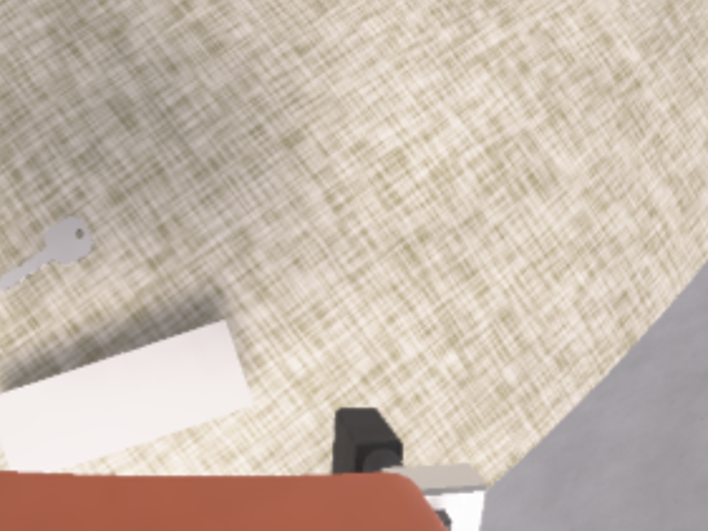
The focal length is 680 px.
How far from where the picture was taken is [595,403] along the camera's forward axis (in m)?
0.959

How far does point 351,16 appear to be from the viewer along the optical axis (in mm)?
320

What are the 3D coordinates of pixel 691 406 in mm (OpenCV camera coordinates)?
(433, 168, 779)

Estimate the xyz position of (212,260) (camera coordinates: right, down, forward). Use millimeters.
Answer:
(-60, -2, 287)

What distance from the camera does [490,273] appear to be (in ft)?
1.066

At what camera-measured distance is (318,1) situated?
31.6 centimetres

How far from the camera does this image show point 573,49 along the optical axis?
1.177ft

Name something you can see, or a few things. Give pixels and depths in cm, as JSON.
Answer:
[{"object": "block", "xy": [122, 401], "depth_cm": 24.4}, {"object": "key", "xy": [56, 250], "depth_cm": 26.4}]

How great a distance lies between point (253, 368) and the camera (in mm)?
286

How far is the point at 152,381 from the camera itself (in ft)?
0.815

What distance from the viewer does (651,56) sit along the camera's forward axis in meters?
0.377
